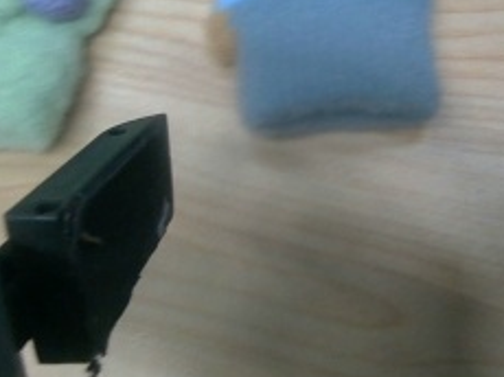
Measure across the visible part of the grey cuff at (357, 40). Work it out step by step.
Real size ≈ 5.4 cm
Edge pixels: (240, 49), (428, 36)
Size in the image = √((428 - 240)² + (49 - 36)²) = 188 px
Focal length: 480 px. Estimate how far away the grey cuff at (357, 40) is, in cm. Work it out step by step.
Depth = focal length × real size / size in the image = 480 × 5.4 / 188 = 13.8 cm
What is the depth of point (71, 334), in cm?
6.5
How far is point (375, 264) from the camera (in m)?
0.12
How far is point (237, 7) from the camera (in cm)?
14.6
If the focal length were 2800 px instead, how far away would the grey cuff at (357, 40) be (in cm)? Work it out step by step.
Depth = focal length × real size / size in the image = 2800 × 5.4 / 188 = 80.4 cm
